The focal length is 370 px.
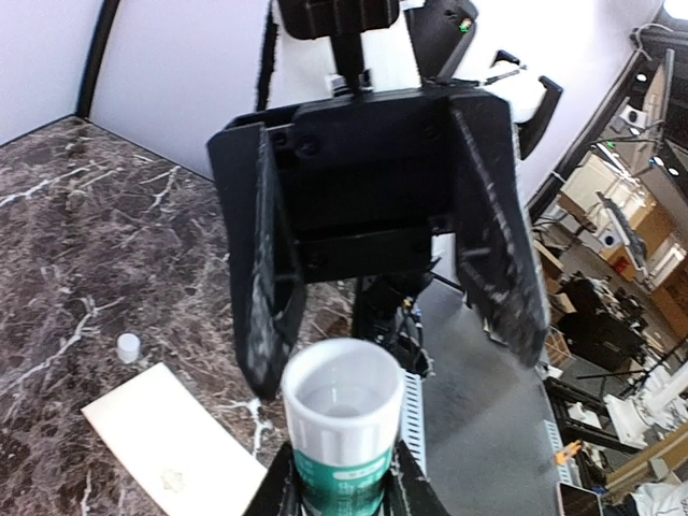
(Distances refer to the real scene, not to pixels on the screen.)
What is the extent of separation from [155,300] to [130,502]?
0.251m

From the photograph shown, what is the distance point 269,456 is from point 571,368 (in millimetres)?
3309

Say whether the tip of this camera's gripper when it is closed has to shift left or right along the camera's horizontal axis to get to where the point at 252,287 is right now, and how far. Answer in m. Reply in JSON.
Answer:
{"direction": "left", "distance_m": 0.021}

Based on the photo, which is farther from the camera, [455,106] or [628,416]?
[628,416]

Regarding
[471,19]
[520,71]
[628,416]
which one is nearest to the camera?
[471,19]

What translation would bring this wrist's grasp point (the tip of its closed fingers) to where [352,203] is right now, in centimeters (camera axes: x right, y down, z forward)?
(0.4, -7.5, 4.3)

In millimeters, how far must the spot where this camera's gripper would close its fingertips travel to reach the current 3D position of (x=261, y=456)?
307

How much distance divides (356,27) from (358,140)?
3.7cm

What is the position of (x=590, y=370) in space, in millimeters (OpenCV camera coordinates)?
(2507, 1085, 2909)

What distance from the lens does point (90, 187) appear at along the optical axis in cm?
50.7

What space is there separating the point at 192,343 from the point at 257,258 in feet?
1.225

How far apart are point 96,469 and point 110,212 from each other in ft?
1.252

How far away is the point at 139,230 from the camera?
0.500 meters

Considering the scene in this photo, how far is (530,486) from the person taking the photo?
0.467 metres

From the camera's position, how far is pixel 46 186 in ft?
1.486

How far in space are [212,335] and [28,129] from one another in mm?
602

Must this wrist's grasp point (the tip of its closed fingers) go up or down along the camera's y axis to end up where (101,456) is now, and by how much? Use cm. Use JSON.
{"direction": "down", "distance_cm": 12.7}

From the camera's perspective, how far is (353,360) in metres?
0.070

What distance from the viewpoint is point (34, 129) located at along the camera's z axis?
54.3 centimetres

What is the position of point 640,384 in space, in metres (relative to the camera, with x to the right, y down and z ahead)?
(2.668, 1.089, 2.327)

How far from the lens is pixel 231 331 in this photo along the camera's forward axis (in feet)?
1.493

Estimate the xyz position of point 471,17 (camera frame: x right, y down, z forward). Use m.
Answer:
(0.077, -0.137, 0.169)

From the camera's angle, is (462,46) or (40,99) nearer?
(462,46)

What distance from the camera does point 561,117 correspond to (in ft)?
2.008

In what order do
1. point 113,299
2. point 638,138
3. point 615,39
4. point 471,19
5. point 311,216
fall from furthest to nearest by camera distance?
point 638,138 > point 615,39 > point 113,299 > point 471,19 > point 311,216

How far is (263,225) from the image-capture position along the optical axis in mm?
93

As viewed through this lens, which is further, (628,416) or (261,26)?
(628,416)
